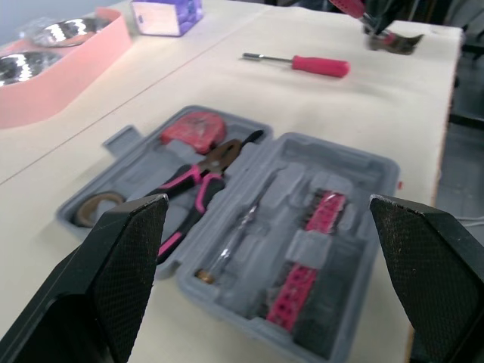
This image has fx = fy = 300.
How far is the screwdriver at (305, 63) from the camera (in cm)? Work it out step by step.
Actual span: about 17.4 cm
Edges: (243, 55), (349, 70)
Span in the image = sqrt((349 - 243)^2 + (70 - 55)^2) = 107 px
Distance from the camera = focal length * actual span / span in the image = 300 * 17.4 / 107 = 48.8 cm
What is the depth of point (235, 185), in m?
0.269
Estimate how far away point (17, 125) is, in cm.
38.3
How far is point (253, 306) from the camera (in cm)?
19.7
